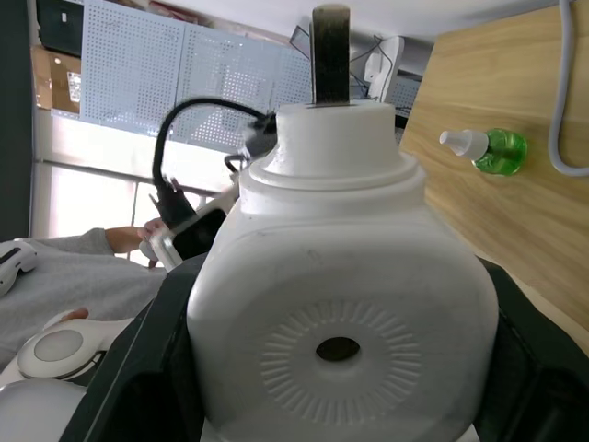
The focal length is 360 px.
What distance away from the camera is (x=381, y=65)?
0.912 meters

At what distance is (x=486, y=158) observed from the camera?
355 millimetres

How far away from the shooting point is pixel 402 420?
70mm

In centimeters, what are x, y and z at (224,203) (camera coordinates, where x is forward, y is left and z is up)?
(23.2, 4.5, 1.0)

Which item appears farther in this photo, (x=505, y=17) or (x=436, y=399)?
(x=505, y=17)

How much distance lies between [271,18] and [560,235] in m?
1.021

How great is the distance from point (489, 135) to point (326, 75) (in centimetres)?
34.7

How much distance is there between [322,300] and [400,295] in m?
0.013

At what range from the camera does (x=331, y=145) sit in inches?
2.41

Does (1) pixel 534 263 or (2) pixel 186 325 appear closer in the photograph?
(2) pixel 186 325

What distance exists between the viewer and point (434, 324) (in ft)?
0.201

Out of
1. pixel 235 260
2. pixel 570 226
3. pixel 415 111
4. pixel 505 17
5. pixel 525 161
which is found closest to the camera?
pixel 235 260

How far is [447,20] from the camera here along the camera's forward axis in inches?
23.14

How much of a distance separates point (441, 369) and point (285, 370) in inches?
1.11

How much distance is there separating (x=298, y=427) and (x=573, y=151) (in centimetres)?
34.3

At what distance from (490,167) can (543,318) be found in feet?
1.112

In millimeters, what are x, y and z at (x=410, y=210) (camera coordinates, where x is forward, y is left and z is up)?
(65, -21, 2)

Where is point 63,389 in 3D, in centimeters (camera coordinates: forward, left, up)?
(26.6, 17.2, -12.6)

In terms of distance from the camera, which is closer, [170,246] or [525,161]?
[170,246]

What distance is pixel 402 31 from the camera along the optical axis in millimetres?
773

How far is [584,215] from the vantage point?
0.276 meters

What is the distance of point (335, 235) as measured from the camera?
0.059 metres

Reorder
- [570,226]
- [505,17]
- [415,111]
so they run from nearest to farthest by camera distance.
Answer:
1. [570,226]
2. [505,17]
3. [415,111]
